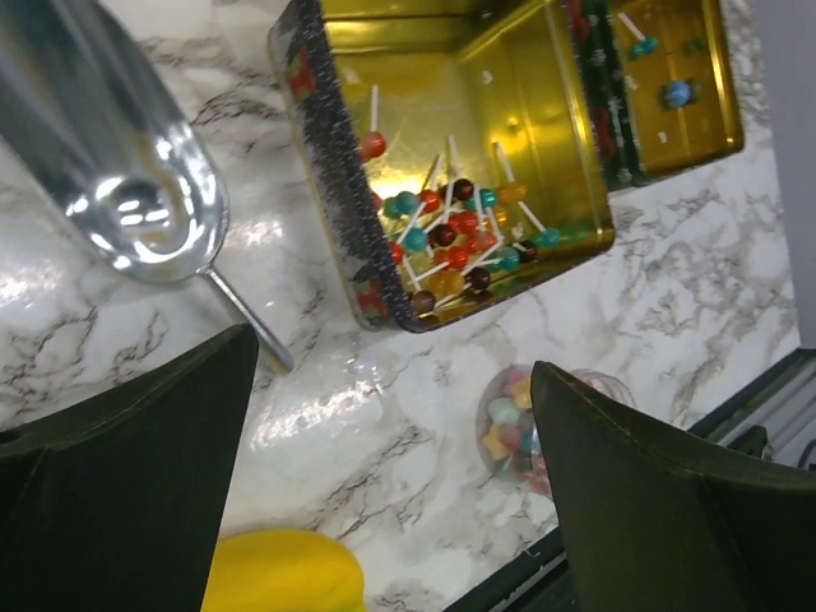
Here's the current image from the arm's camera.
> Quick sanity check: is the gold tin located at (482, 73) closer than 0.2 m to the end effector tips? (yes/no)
no
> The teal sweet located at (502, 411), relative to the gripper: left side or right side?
right
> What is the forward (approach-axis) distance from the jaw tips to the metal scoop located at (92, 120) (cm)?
8.2
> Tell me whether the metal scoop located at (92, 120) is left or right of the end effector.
left
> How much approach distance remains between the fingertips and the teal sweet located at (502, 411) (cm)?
7.0
